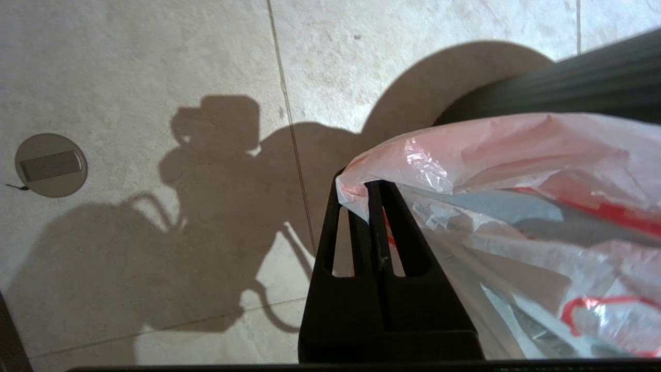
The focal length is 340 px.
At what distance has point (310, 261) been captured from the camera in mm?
351

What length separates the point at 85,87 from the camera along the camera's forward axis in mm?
296

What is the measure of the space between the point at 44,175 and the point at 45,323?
15.1 cm

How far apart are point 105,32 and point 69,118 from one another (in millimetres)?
82

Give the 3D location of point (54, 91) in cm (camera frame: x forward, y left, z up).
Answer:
(29.4, 24.2, 8.8)

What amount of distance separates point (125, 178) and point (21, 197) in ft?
0.31

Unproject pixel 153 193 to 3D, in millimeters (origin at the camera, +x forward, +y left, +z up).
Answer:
(322, 170, -1)

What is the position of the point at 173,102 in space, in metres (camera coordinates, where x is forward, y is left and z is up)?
(0.307, 0.144, 0.082)

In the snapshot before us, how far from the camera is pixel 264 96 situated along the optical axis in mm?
316

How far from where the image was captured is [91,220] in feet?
1.05

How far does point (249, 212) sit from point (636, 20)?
43.9cm

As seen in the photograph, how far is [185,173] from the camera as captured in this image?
32.2 centimetres

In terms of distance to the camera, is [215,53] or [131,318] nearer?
[215,53]

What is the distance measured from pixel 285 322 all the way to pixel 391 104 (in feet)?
0.83

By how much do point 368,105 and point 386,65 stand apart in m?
0.04

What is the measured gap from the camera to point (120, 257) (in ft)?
1.08

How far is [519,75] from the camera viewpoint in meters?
0.32

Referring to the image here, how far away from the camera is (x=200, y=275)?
0.34 m

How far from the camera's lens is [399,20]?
12.47 inches
